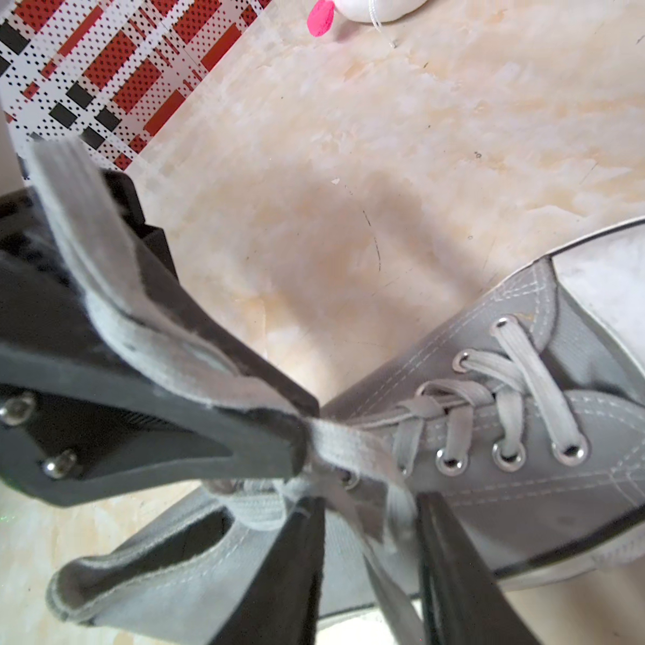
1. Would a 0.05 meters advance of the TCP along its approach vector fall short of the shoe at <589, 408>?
no
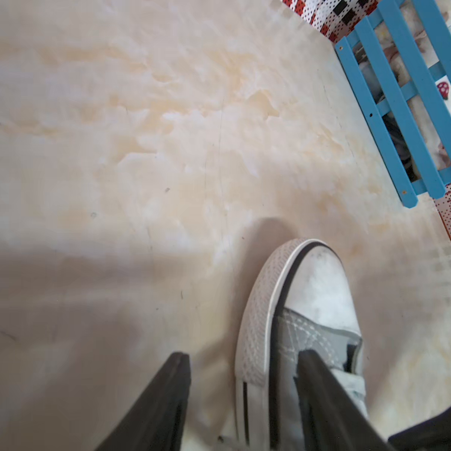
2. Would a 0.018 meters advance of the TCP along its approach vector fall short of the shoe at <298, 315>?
yes
